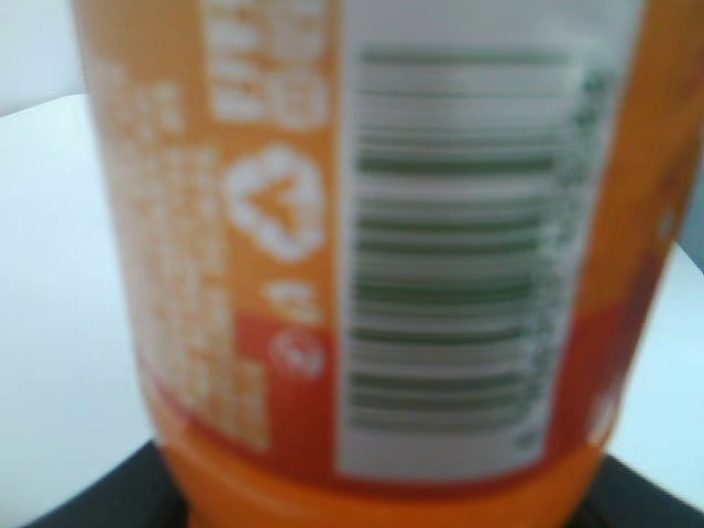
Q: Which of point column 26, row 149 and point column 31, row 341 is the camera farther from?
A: point column 26, row 149
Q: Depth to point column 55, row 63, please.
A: approximately 606 millimetres
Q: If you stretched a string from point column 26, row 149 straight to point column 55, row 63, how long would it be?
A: approximately 210 millimetres
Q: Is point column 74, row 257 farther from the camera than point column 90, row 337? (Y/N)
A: Y
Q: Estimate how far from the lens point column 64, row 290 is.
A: approximately 273 millimetres
